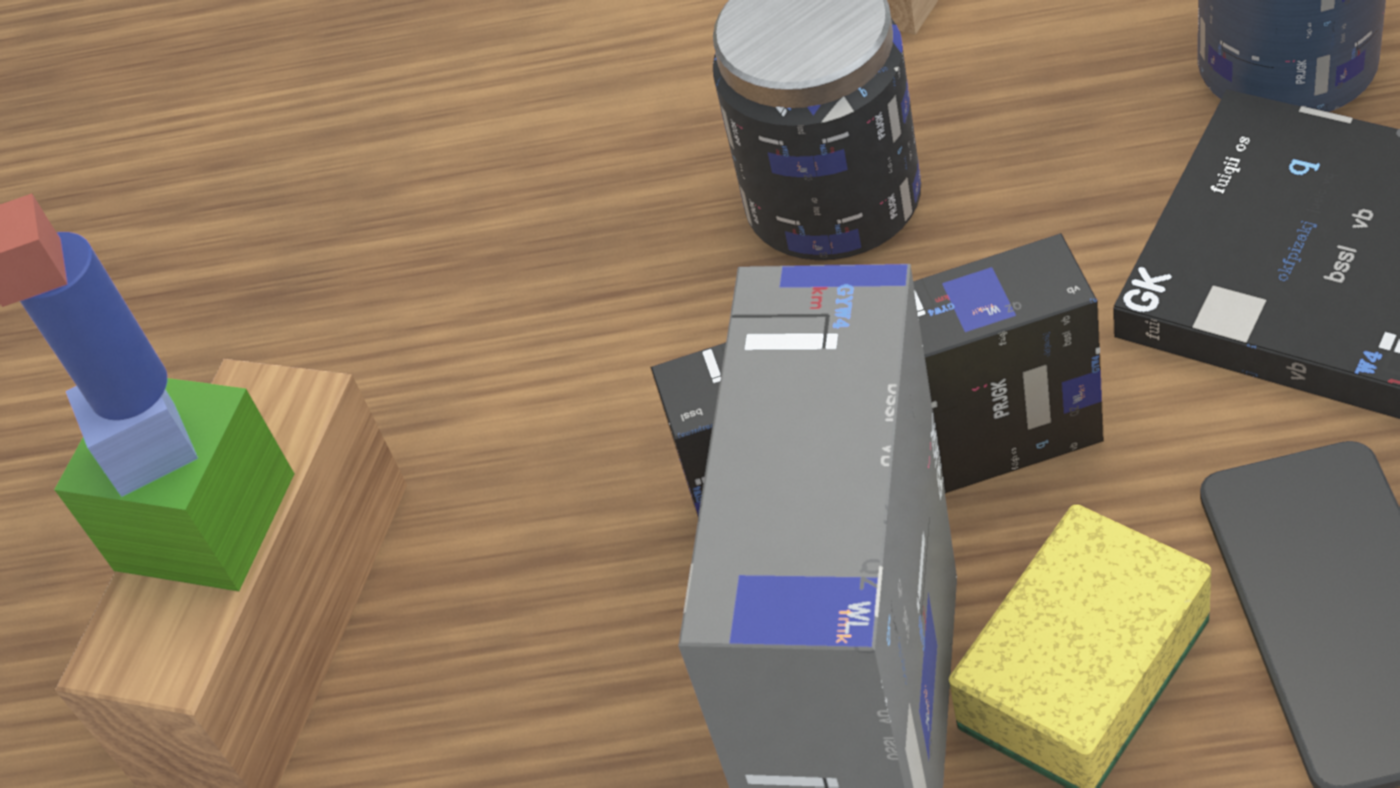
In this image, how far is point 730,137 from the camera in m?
0.912

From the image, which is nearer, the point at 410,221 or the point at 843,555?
the point at 843,555

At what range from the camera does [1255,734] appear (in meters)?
0.768

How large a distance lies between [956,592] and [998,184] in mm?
221

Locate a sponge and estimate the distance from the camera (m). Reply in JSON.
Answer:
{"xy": [1081, 649], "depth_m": 0.759}

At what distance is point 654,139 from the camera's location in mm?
1014

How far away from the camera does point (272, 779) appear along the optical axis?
82.2cm

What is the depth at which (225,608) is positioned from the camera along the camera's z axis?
78.5 cm

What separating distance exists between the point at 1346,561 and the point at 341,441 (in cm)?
39.9

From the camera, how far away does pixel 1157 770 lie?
0.766 m

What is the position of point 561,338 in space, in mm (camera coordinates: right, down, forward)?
(-63, -25, 946)

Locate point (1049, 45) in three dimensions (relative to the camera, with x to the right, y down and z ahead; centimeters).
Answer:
(16.9, -16.9, 100.5)

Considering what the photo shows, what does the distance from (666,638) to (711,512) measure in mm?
214

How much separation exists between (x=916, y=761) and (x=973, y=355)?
0.565 ft

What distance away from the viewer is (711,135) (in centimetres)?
100.9

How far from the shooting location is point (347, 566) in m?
0.863

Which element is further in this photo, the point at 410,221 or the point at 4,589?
the point at 410,221

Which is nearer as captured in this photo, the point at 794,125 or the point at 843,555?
the point at 843,555
